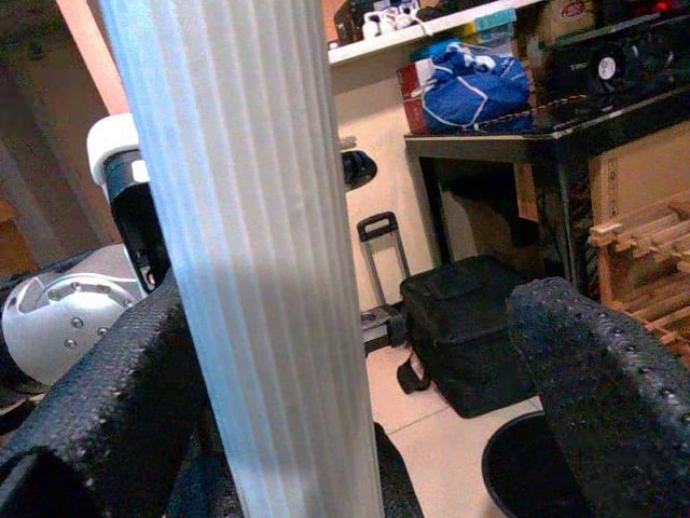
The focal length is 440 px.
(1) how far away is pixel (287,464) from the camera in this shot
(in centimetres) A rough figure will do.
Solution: Depth: 7 cm.
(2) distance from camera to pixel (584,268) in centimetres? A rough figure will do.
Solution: That's 96 cm.
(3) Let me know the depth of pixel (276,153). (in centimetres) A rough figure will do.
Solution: 6 cm or so.
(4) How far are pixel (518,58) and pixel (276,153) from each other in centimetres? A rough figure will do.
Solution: I'd say 123 cm.
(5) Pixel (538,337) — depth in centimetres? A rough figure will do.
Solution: Approximately 9 cm.
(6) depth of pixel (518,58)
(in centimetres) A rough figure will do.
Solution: Roughly 109 cm from the viewpoint.
